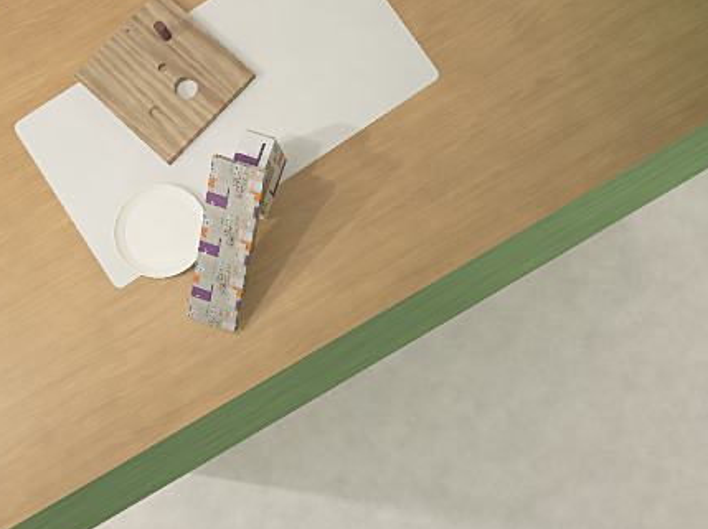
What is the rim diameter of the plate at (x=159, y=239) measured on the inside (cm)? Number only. 13.8
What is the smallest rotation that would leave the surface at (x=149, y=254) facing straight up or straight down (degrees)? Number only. 0
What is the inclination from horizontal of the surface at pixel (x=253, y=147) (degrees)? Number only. 0
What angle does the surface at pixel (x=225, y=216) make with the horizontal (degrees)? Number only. 30
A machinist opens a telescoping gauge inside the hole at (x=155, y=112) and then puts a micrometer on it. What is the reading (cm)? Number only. 1.9
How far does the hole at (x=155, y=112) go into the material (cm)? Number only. 0.4
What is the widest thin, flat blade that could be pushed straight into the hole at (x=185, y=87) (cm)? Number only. 3.6
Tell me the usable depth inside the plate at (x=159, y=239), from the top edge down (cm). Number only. 0.9
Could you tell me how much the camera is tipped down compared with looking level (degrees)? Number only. 82
